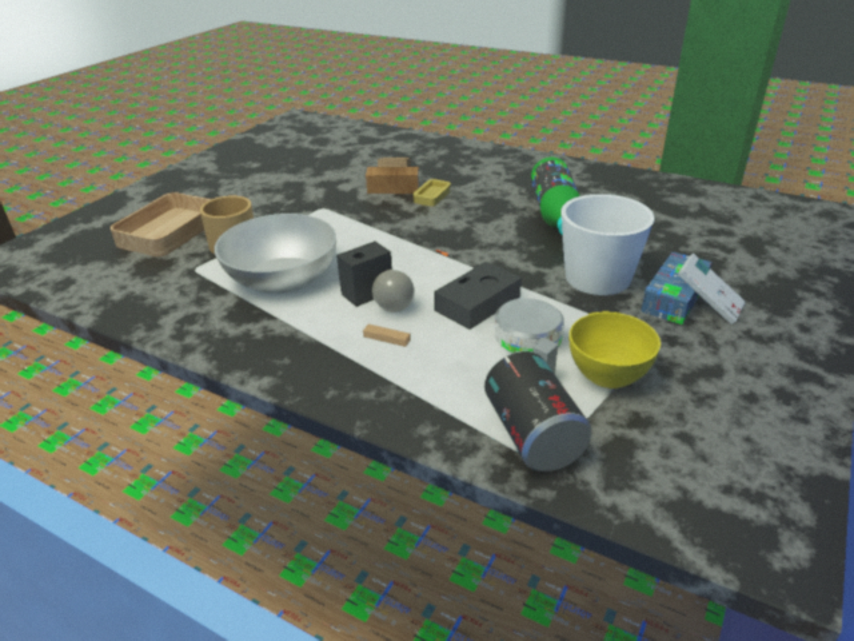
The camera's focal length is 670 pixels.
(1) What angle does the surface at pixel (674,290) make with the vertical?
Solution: 89 deg
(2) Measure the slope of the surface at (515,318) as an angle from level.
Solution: 0 deg
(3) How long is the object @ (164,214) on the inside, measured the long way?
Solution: 14.3 cm
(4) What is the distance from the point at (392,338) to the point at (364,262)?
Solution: 11.7 cm
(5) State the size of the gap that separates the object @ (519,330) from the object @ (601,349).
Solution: 2.3 cm
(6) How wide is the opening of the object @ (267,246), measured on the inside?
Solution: 16.5 cm
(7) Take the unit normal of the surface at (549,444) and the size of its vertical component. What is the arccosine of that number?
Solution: 90 deg
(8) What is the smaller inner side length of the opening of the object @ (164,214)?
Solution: 10.1 cm
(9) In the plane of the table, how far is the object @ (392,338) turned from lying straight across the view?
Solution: 23 deg
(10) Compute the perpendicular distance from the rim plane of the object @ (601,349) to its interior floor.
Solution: 5.1 cm
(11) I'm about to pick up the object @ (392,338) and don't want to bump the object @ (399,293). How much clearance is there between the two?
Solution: 3.2 cm
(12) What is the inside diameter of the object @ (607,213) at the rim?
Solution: 11.1 cm
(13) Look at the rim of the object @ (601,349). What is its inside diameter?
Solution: 9.6 cm
